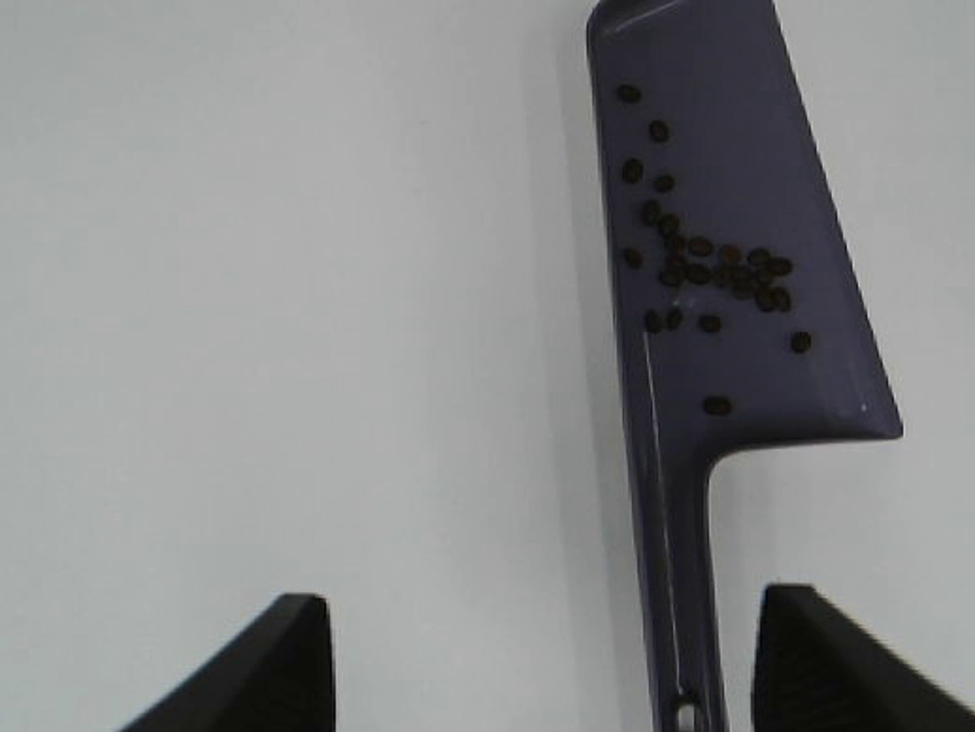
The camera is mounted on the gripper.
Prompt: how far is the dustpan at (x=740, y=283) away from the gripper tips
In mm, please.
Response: ~287 millimetres

